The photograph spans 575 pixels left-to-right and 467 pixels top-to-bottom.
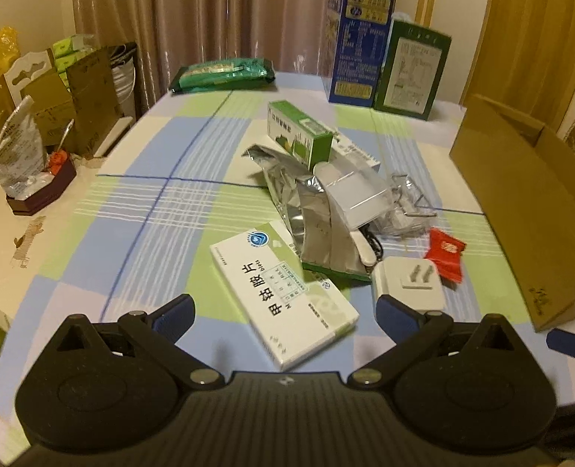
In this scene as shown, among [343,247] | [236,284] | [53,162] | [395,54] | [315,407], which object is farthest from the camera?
[53,162]

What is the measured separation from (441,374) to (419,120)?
0.580m

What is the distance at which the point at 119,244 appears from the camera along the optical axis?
0.259 metres

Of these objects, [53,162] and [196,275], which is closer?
[196,275]

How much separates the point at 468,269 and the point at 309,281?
0.643 feet

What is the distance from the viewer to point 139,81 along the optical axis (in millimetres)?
1238

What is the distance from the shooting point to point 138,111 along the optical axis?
1363 millimetres

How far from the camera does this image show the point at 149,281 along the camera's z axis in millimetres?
236

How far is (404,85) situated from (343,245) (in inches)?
16.26

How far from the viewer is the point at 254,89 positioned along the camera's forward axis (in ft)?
1.751

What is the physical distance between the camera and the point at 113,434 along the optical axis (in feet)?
0.116

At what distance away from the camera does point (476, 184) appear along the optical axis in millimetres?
349

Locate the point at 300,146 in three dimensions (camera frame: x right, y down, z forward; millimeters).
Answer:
(17, -111, 341)

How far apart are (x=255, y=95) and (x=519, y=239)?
52.1 centimetres

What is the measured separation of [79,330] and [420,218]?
12.05 inches

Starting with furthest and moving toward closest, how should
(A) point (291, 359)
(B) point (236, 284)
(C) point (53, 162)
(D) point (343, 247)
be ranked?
(C) point (53, 162) → (D) point (343, 247) → (B) point (236, 284) → (A) point (291, 359)

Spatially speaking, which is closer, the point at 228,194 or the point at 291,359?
the point at 291,359

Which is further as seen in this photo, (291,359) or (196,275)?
(196,275)

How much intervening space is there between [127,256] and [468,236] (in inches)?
15.77

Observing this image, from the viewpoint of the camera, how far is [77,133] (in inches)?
30.86

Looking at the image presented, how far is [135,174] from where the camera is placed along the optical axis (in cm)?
33.5

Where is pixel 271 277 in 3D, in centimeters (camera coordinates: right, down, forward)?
(-1.3, 3.5, 22.1)

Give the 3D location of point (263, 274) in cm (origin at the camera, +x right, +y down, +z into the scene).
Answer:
(-1.9, 3.3, 22.2)
